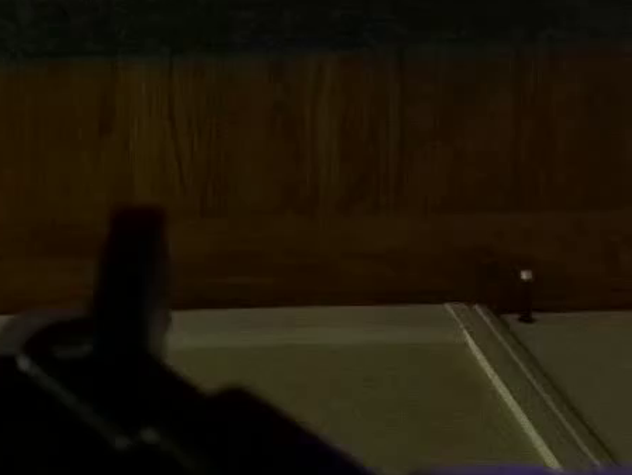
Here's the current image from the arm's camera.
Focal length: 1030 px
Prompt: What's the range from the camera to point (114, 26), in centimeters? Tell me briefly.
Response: Point (114, 26) lies at roughly 142.5 centimeters from the camera.

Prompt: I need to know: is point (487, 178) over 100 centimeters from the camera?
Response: Yes.

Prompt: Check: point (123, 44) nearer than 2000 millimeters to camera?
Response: Yes.

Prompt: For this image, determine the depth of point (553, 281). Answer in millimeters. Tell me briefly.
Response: Along the camera's viewing axis, point (553, 281) is 1621 millimeters out.

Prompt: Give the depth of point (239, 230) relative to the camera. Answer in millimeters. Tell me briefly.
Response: The distance between the lens and point (239, 230) is 1559 millimeters.

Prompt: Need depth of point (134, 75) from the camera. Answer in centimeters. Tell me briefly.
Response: Measured from the camera, point (134, 75) is 148.5 centimeters away.

